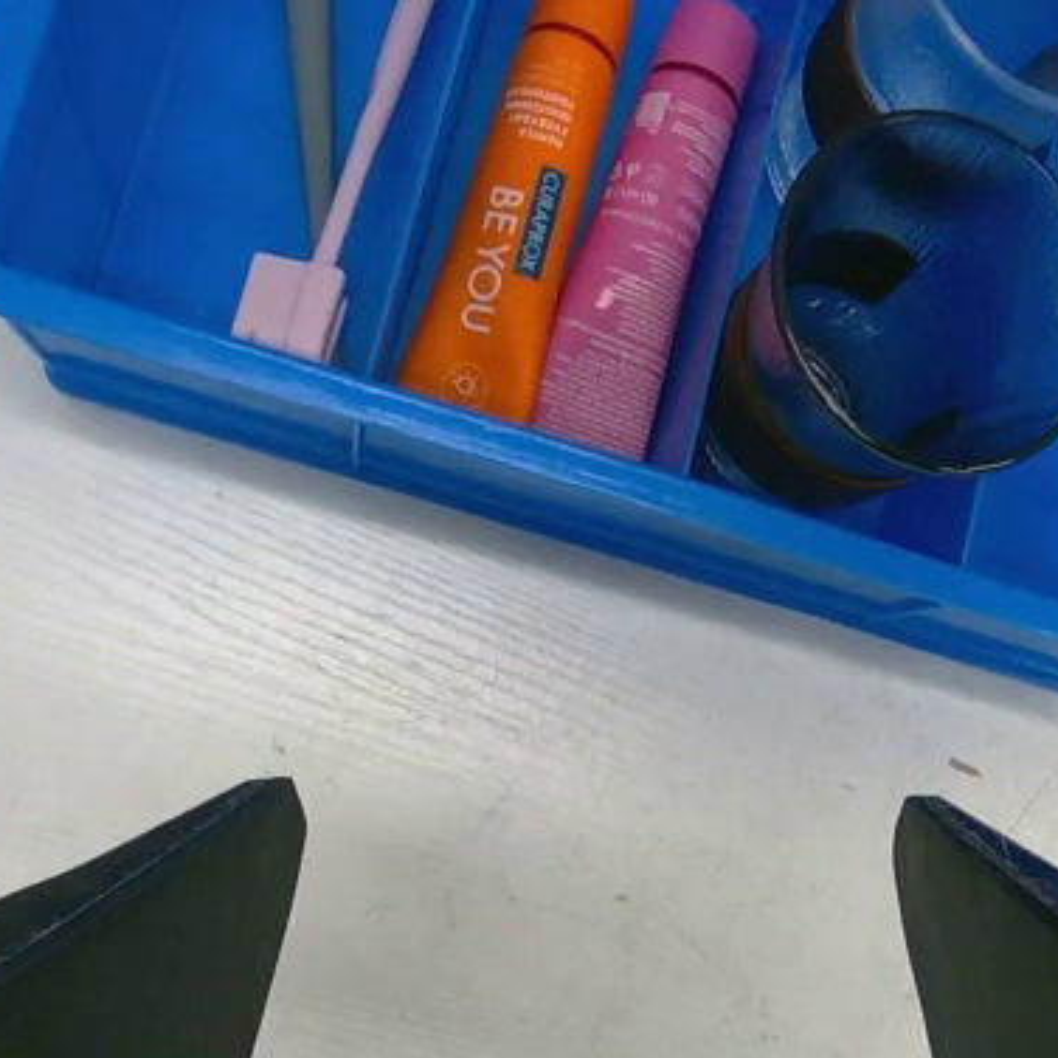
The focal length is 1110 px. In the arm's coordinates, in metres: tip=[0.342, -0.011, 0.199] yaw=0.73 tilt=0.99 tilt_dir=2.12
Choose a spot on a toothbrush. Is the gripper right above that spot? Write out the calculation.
Toothbrush: pixel (294, 302)
Spot straight below the gripper: (453, 793)
Error right in the picture ~ -0.047 m
Error up in the picture ~ 0.113 m
Picture right, in the arm's axes = (cos(yaw), sin(yaw)) = (cos(0.73), sin(0.73)) = (0.745, 0.667)
Picture up, in the arm's axes = (-sin(yaw), cos(yaw)) = (-0.667, 0.745)
Move = error right * picture right + error up * picture up = -0.047 * (0.745, 0.667) + 0.113 * (-0.667, 0.745) = (-0.110, 0.053) m
New position = tip + move = (0.342, -0.011) + (-0.110, 0.053) = (0.232, 0.042) m
Length of the move = sqrt((-0.110)**2 + 0.053**2) = 0.122 m
Lined up (within 0.02 m)? 0.122 >= 0.02, so no
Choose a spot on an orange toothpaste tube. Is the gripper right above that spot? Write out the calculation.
Orange toothpaste tube: pixel (488, 322)
Spot straight below the gripper: (453, 793)
Error right in the picture ~ 0.003 m
Error up in the picture ~ 0.129 m
Picture right, in the arm's axes = (cos(yaw), sin(yaw)) = (cos(0.73), sin(0.73)) = (0.745, 0.667)
Picture up, in the arm's axes = (-sin(yaw), cos(yaw)) = (-0.667, 0.745)
Move = error right * picture right + error up * picture up = 0.003 * (0.745, 0.667) + 0.129 * (-0.667, 0.745) = (-0.084, 0.098) m
New position = tip + move = (0.342, -0.011) + (-0.084, 0.098) = (0.258, 0.087) m
Length of the move = sqrt((-0.084)**2 + 0.098**2) = 0.129 m
Lined up (within 0.02 m)? 0.129 >= 0.02, so no
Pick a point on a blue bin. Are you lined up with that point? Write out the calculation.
Blue bin: pixel (113, 175)
Spot straight below the gripper: (453, 793)
Error right in the picture ~ -0.097 m
Error up in the picture ~ 0.163 m
Picture right, in the arm's axes = (cos(yaw), sin(yaw)) = (cos(0.73), sin(0.73)) = (0.745, 0.667)
Picture up, in the arm's axes = (-sin(yaw), cos(yaw)) = (-0.667, 0.745)
Move = error right * picture right + error up * picture up = -0.097 * (0.745, 0.667) + 0.163 * (-0.667, 0.745) = (-0.181, 0.057) m
New position = tip + move = (0.342, -0.011) + (-0.181, 0.057) = (0.161, 0.046) m
Length of the move = sqrt((-0.181)**2 + 0.057**2) = 0.190 m
Lined up (within 0.02 m)? 0.190 >= 0.02, so no
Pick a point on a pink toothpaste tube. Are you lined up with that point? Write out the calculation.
Pink toothpaste tube: pixel (631, 268)
Spot straight below the gripper: (453, 793)
Error right in the picture ~ 0.042 m
Error up in the picture ~ 0.148 m
Picture right, in the arm's axes = (cos(yaw), sin(yaw)) = (cos(0.73), sin(0.73)) = (0.745, 0.667)
Picture up, in the arm's axes = (-sin(yaw), cos(yaw)) = (-0.667, 0.745)
Move = error right * picture right + error up * picture up = 0.042 * (0.745, 0.667) + 0.148 * (-0.667, 0.745) = (-0.067, 0.138) m
New position = tip + move = (0.342, -0.011) + (-0.067, 0.138) = (0.275, 0.127) m
Length of the move = sqrt((-0.067)**2 + 0.138**2) = 0.153 m
Lined up (within 0.02 m)? 0.153 >= 0.02, so no
